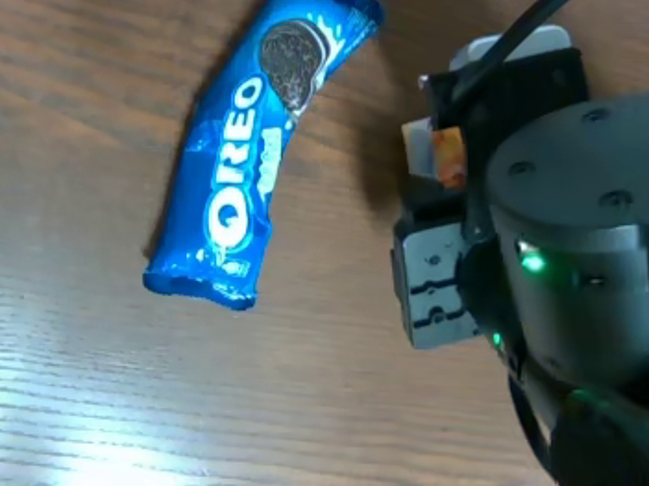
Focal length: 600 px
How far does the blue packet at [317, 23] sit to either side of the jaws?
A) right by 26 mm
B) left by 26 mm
A
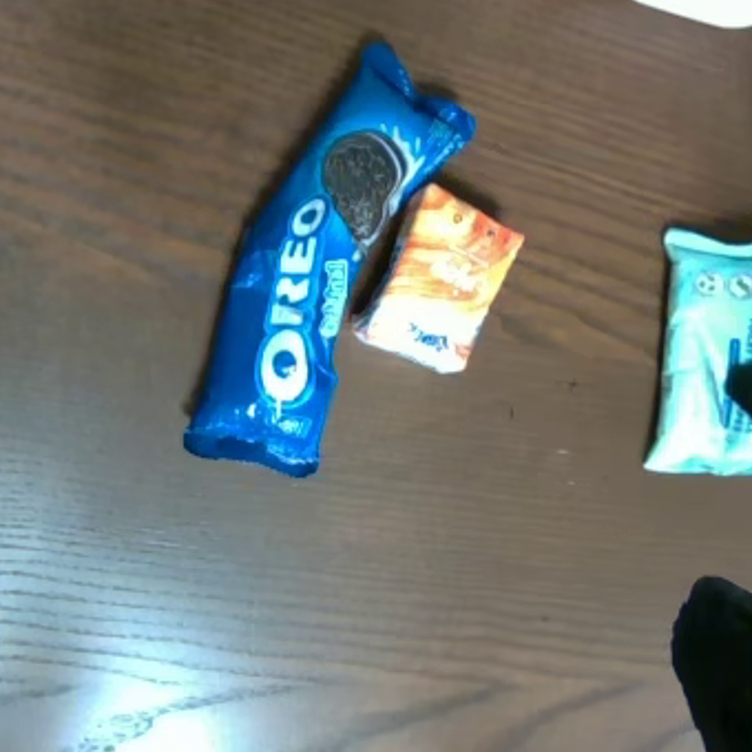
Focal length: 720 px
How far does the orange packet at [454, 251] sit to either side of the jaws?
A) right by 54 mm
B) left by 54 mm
A
